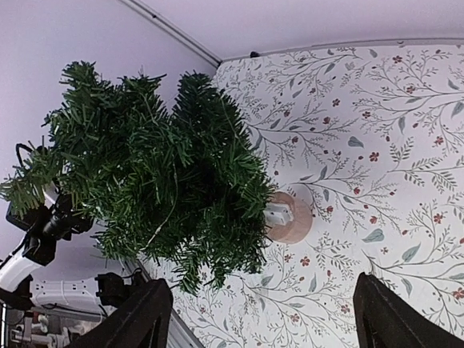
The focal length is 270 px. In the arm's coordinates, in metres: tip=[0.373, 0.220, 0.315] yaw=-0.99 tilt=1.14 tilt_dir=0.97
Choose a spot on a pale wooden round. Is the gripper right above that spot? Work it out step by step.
Pale wooden round: at (290, 234)
Where the gripper would land: (411, 285)
Offset right in the picture: about -0.159 m
Offset up in the picture: about 0.107 m
Picture right, in the arm's axes = (cos(yaw), sin(yaw)) = (cos(-0.99), sin(-0.99)) = (0.549, -0.836)
Picture up, in the arm's axes = (-sin(yaw), cos(yaw)) = (0.836, 0.549)
Move = offset right * picture right + offset up * picture up = -0.159 * (0.549, -0.836) + 0.107 * (0.836, 0.549) = (0.002, 0.192) m
New position = tip + move = (0.373, 0.220) + (0.002, 0.192) = (0.375, 0.412) m
Length of the move = sqrt(0.002^2 + 0.192^2) = 0.192 m
Lined up (within 0.02 m)? 0.192 >= 0.02, so no
